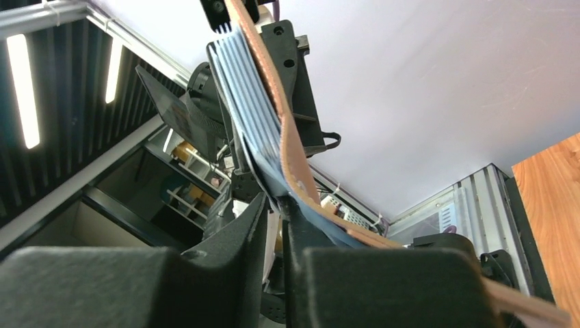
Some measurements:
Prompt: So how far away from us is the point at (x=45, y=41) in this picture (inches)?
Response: 87.0 in

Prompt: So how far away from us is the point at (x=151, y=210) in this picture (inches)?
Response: 165.4 in

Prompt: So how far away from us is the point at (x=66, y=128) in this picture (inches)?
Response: 115.9 in

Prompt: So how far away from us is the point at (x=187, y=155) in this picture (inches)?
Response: 168.4 in

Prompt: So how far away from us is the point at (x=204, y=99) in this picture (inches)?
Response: 11.7 in

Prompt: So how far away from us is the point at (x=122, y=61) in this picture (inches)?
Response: 124.2 in

